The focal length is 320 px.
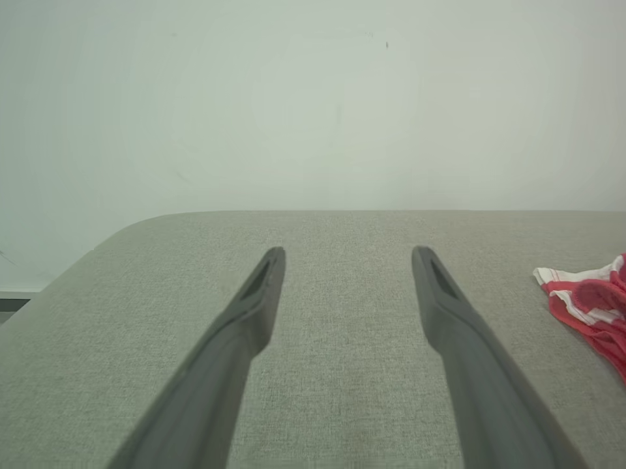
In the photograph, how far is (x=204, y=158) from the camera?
648mm

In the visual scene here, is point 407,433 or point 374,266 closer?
point 407,433

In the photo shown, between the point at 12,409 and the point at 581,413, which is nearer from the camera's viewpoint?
the point at 581,413

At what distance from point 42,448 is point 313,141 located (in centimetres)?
55.7

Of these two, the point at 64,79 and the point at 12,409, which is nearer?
the point at 12,409

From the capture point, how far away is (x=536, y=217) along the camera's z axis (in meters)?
0.44

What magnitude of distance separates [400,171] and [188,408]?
631 mm

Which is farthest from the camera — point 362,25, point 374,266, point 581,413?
point 362,25

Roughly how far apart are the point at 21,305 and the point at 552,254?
111.6 cm

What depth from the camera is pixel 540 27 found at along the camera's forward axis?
511mm

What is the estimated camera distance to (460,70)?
1.809 feet

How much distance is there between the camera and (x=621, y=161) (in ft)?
1.94

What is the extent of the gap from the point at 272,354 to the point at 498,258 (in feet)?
0.87

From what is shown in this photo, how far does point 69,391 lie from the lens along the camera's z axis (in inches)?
9.23

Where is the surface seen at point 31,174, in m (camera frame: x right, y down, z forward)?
(-0.577, -0.124, 0.682)

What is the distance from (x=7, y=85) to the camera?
0.61 metres

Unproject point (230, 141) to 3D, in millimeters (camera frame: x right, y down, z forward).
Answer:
(-157, -179, 632)

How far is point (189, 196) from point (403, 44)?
505 millimetres

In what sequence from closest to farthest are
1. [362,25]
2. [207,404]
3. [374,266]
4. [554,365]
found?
[207,404] → [554,365] → [374,266] → [362,25]

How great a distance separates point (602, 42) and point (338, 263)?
64.9 centimetres

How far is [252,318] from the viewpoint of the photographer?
83 millimetres

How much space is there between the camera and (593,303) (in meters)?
0.23

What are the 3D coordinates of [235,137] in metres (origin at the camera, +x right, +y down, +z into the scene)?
(-0.148, -0.186, 0.628)
